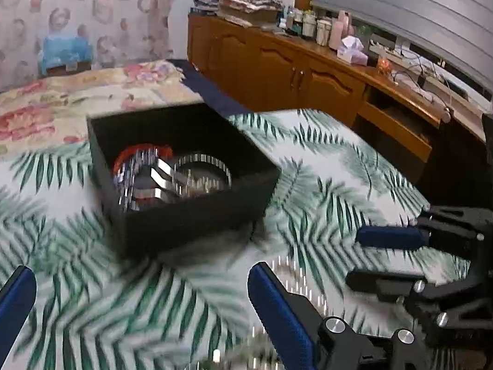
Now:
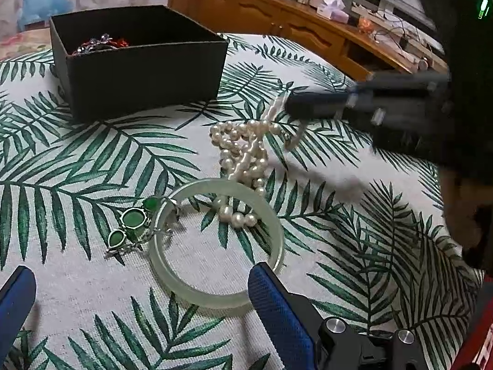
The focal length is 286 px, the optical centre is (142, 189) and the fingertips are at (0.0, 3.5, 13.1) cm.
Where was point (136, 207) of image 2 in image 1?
[193, 365]
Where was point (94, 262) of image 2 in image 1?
out of view
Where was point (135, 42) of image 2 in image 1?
[180, 154]
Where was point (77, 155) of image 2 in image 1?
[133, 303]
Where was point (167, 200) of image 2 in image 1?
[222, 362]
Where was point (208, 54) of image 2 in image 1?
[261, 188]
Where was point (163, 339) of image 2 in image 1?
out of view
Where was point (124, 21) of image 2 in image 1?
[165, 123]
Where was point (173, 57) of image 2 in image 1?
[225, 199]
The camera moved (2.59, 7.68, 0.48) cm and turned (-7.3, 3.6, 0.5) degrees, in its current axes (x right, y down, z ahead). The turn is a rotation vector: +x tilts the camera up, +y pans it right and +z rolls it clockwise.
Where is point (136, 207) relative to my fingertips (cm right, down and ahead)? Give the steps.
Same point in image 1: (193, 365)
Lens distortion: too large to triangulate
Depth ≈ 15.2 cm
Right of the camera = (x - centre x) * depth / focal length = (136 - 142) * 15.2 / 286 = -0.3 cm
Down from the camera = (y - centre y) * depth / focal length = (207 - 189) * 15.2 / 286 = 1.0 cm
From the fingertips = (right, down, depth) - fingertips = (-0.3, 1.0, 15.2) - (0.0, 3.5, 13.1) = (-0.3, -2.5, 2.1) cm
Between the fingers? no
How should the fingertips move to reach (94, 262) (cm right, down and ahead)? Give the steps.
Same point in image 1: out of view, so can't triangulate
Depth ≈ 13.8 cm
Right of the camera = (x - centre x) * depth / focal length = (94 - 142) * 13.8 / 286 = -2.3 cm
Down from the camera = (y - centre y) * depth / focal length = (262 - 189) * 13.8 / 286 = 3.5 cm
From the fingertips = (right, down, depth) - fingertips = (-2.3, 3.5, 13.8) - (0.0, 3.5, 13.1) = (-2.3, 0.0, 0.7) cm
Between the fingers? maybe
